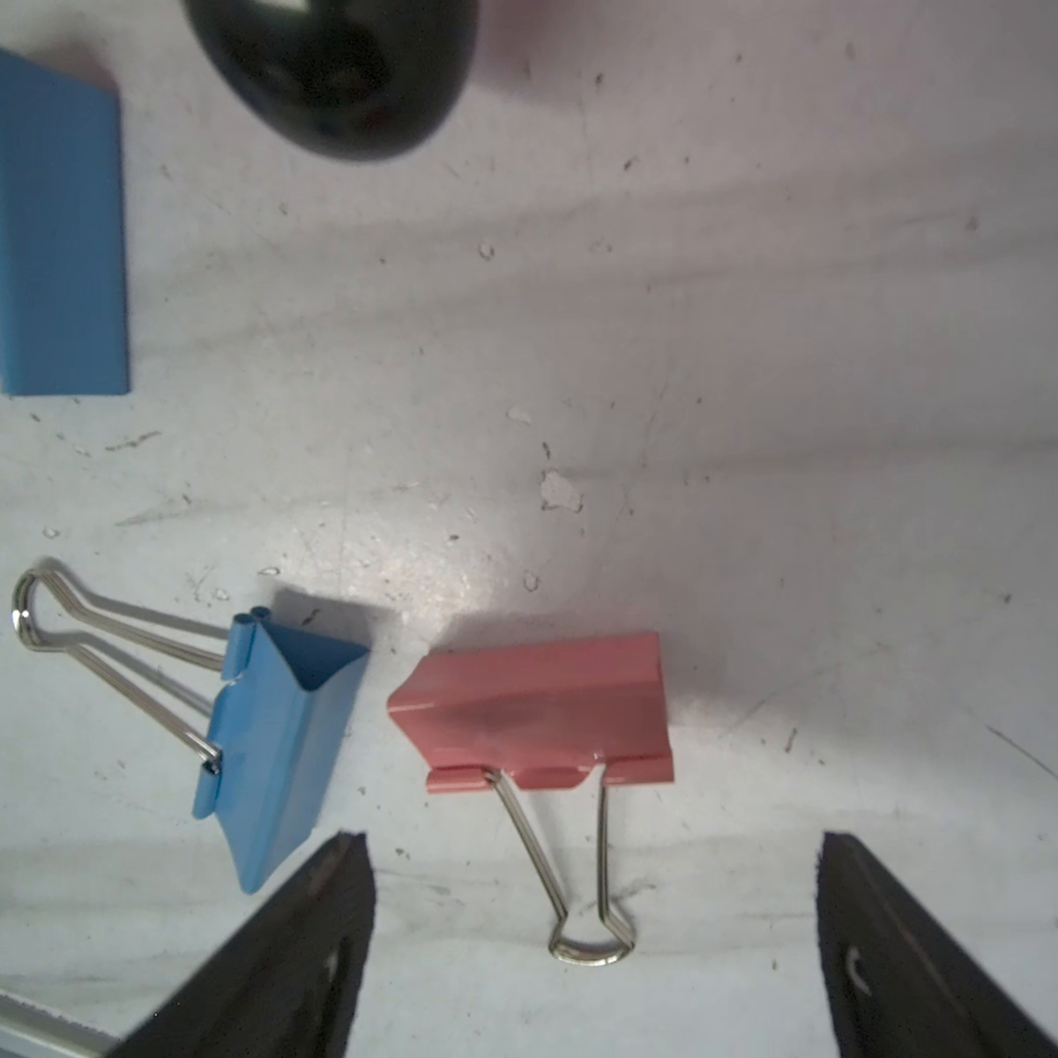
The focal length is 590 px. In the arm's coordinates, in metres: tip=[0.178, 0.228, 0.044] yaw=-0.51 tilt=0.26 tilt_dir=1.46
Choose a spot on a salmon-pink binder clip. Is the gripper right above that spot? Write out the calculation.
Salmon-pink binder clip: at (524, 714)
Where the gripper would land: (610, 790)
Offset right in the picture ≈ -0.016 m
Offset up in the picture ≈ 0.015 m
Picture right, in the arm's axes = (cos(yaw), sin(yaw)) = (cos(-0.51), sin(-0.51)) = (0.873, -0.488)
Picture up, in the arm's axes = (-sin(yaw), cos(yaw)) = (0.488, 0.873)
Move = offset right × picture right + offset up × picture up = -0.016 × (0.873, -0.488) + 0.015 × (0.488, 0.873) = (-0.007, 0.021) m
Goal = tip + move = (0.178, 0.228) + (-0.007, 0.021) = (0.171, 0.249) m
Length of the move = √((-0.007)² + 0.021²) = 0.022 m
Lined up (within 0.02 m)? 0.022 ≥ 0.02, so no
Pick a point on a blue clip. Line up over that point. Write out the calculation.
Blue clip: at (289, 670)
Where the gripper would land: (610, 790)
Offset right in the picture ≈ -0.062 m
Offset up in the picture ≈ 0.020 m
Picture right, in the arm's axes = (cos(yaw), sin(yaw)) = (cos(-0.51), sin(-0.51)) = (0.873, -0.488)
Picture up, in the arm's axes = (-sin(yaw), cos(yaw)) = (0.488, 0.873)
Move = offset right × picture right + offset up × picture up = -0.062 × (0.873, -0.488) + 0.020 × (0.488, 0.873) = (-0.044, 0.048) m
Goal = tip + move = (0.178, 0.228) + (-0.044, 0.048) = (0.134, 0.276) m
Length of the move = √((-0.044)² + 0.048²) = 0.065 m
Already lined up (within 0.02 m)? 0.065 ≥ 0.02, so no
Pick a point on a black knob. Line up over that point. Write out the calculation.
Black knob: at (347, 71)
Where the gripper would land: (610, 790)
Offset right in the picture ≈ -0.027 m
Offset up in the picture ≈ 0.100 m
Picture right, in the arm's axes = (cos(yaw), sin(yaw)) = (cos(-0.51), sin(-0.51)) = (0.873, -0.488)
Picture up, in the arm's axes = (-sin(yaw), cos(yaw)) = (0.488, 0.873)
Move = offset right × picture right + offset up × picture up = -0.027 × (0.873, -0.488) + 0.100 × (0.488, 0.873) = (0.025, 0.100) m
Goal = tip + move = (0.178, 0.228) + (0.025, 0.100) = (0.203, 0.328) m
Length of the move = √(0.025² + 0.100²) = 0.103 m
Already lined up (within 0.02 m)? 0.103 ≥ 0.02, so no
